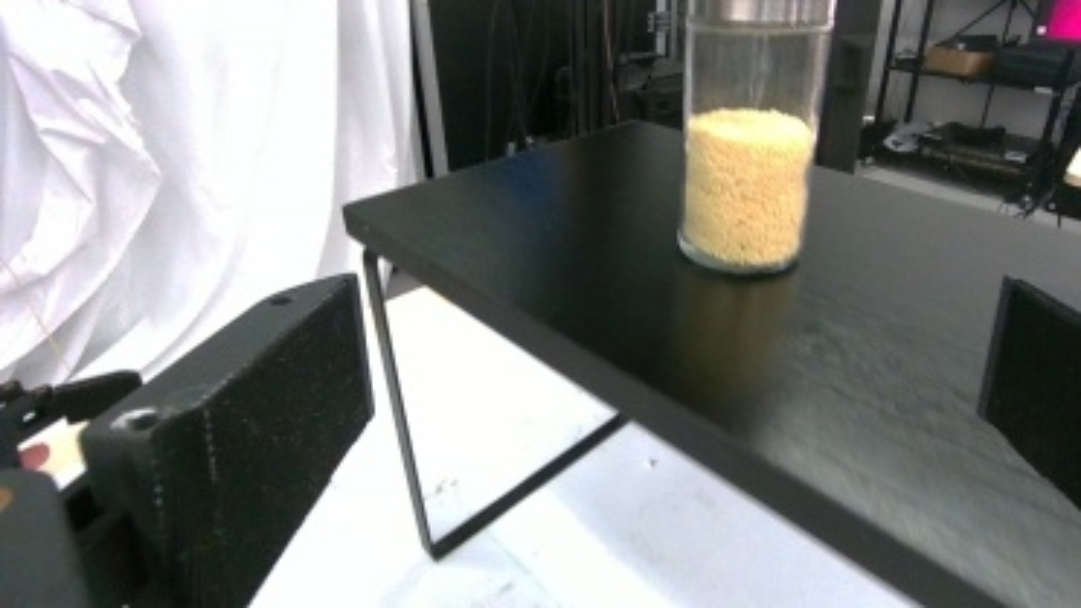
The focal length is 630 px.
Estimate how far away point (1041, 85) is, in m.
2.413
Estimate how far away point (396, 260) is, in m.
0.263
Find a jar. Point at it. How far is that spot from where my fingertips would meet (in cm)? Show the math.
Where the fingertips would meet: at (665, 293), depth ≈ 11.2 cm
Jar: at (759, 27), depth ≈ 18.9 cm
Ahead = object depth − fingertip depth = 18.9 − 11.2 = 7.7 cm
Right of the fingertips ≈ 3.4 cm
Down from the fingertips ≈ -7.5 cm
Total distance = √(ahead² + right² + down²) = √(7.7² + 3.4² + (-7.5)²) = 11.3 cm
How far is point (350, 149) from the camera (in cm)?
165.4
